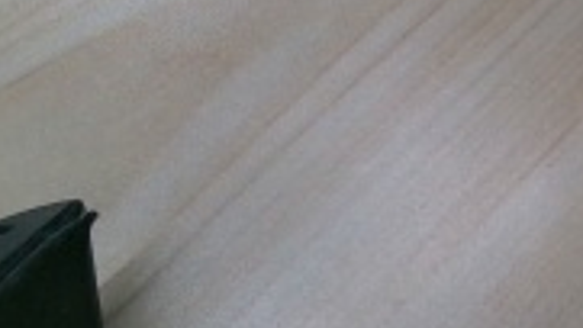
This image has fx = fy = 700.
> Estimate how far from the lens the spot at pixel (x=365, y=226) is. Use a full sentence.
Measured from the camera, the spot at pixel (x=365, y=226) is 10.8cm away.
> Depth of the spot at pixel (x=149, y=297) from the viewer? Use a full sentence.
In this image, the depth of the spot at pixel (x=149, y=297) is roughly 10.6cm.
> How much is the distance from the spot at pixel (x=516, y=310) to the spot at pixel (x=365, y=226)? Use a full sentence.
A straight line from the spot at pixel (x=516, y=310) to the spot at pixel (x=365, y=226) would be 2.6cm long.
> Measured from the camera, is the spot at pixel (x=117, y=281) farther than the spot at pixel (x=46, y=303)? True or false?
true
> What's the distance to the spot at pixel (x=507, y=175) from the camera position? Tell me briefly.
The depth of the spot at pixel (x=507, y=175) is 11.0cm.
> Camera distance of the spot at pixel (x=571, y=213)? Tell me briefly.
The depth of the spot at pixel (x=571, y=213) is 10.5cm.
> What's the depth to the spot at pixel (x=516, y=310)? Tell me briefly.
The spot at pixel (x=516, y=310) sits 9.9cm from the camera.
